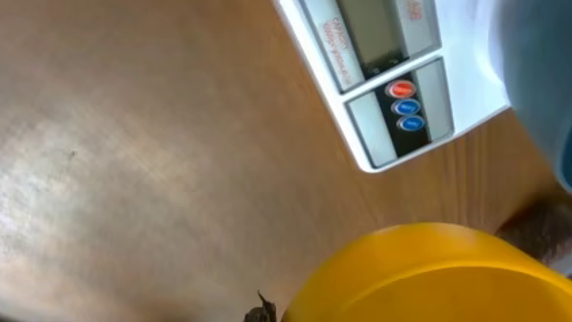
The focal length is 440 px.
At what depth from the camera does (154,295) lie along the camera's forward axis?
32.5 centimetres

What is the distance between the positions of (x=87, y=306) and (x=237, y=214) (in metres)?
0.127

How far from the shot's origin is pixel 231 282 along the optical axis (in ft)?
1.139

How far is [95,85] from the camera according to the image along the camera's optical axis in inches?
7.87

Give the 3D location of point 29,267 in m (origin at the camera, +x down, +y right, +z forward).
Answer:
(0.064, -0.154, 0.262)

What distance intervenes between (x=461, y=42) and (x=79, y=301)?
0.951 ft

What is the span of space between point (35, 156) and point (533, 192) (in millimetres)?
425

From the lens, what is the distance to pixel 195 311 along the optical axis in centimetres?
35.9

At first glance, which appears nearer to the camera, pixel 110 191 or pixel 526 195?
pixel 110 191

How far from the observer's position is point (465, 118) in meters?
0.273

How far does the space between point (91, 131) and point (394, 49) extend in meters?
0.154

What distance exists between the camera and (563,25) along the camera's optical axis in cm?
16.0

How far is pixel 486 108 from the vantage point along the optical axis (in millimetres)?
272

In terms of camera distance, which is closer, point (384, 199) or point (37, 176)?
point (37, 176)

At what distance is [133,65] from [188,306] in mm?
219

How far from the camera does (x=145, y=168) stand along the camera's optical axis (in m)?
0.241

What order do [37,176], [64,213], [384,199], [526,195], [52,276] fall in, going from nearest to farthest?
1. [37,176]
2. [64,213]
3. [52,276]
4. [384,199]
5. [526,195]

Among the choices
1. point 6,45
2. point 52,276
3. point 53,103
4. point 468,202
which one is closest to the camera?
point 6,45

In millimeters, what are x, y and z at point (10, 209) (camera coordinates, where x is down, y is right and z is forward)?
(25, -144, 228)

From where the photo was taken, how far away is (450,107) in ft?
0.855

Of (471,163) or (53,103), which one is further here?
(471,163)

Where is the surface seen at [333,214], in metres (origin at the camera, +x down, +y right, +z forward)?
(0.041, 0.036, 0.333)

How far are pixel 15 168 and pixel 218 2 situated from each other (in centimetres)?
12.7
